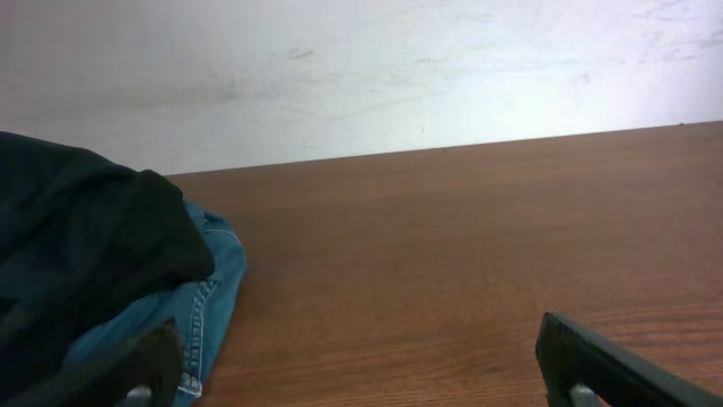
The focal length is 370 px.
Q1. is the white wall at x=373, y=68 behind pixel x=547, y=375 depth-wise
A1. yep

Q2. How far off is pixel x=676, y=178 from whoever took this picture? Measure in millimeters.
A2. 485 millimeters

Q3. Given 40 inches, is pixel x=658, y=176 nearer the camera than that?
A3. yep

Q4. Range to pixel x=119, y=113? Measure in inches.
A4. 22.3 inches

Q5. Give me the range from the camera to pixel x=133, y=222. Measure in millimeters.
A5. 246 millimeters

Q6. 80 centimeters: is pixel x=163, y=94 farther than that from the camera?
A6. nope

